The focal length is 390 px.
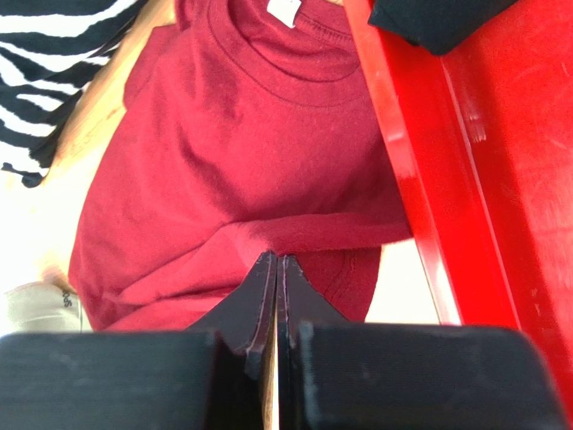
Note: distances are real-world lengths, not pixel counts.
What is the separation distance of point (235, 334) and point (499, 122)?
0.734 feet

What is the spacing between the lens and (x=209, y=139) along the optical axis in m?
0.357

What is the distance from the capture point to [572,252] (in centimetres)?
22.6

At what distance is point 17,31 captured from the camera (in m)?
0.327

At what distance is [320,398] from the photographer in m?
0.032

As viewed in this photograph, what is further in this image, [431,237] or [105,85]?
[105,85]

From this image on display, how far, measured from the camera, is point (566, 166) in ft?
0.715

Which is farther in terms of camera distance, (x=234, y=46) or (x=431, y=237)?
(x=234, y=46)

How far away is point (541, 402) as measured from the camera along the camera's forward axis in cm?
3.1

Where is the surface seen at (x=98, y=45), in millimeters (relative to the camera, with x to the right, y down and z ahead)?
(-182, -163, 362)

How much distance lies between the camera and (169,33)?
14.33 inches

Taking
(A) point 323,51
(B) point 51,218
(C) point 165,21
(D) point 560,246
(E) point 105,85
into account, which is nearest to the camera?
(D) point 560,246

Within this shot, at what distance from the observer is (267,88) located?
12.44 inches

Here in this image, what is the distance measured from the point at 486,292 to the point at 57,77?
444mm

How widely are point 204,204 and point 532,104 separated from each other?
27.4 cm

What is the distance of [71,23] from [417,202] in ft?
1.077

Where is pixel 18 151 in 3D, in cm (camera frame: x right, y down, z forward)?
(-35.9, -8.5, 50.2)

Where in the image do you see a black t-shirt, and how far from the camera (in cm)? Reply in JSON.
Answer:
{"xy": [438, 18], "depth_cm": 18.3}
